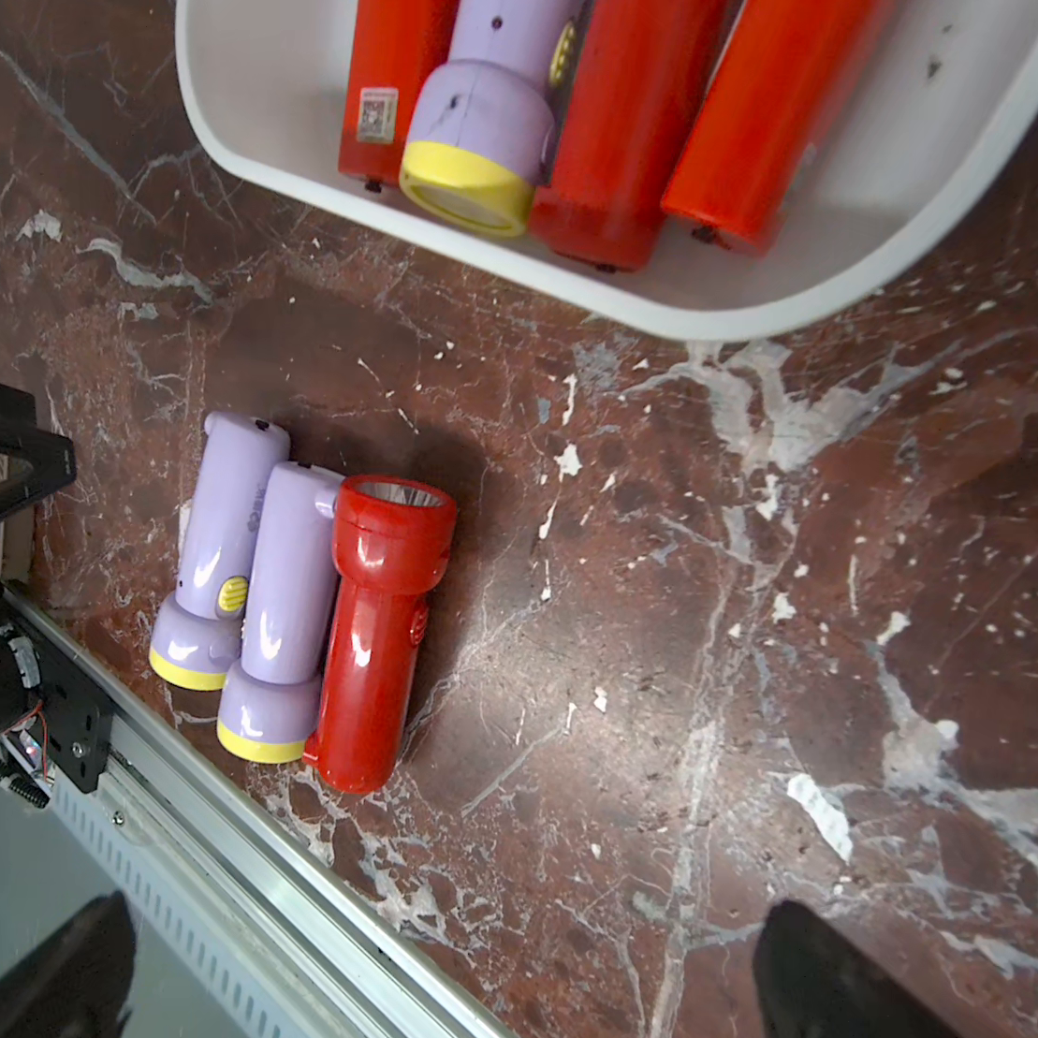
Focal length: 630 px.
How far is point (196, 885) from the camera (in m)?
0.378
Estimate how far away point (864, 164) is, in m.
0.172
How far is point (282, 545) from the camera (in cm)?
26.4
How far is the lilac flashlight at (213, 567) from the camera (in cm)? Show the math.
Physical size ≈ 12.1 cm
Opposite edges: (184, 687), (251, 418)
Size in the image = √((251 − 184)² + (687 − 418)²) = 277 px
Distance = focal length × physical size / size in the image = 630 × 12.1 / 277 = 27.5 cm
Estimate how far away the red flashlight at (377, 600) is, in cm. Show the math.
Physical size ≈ 12.2 cm
Opposite edges: (340, 789), (402, 479)
Size in the image = √((402 − 340)² + (789 − 479)²) = 316 px
Distance = focal length × physical size / size in the image = 630 × 12.2 / 316 = 24.3 cm
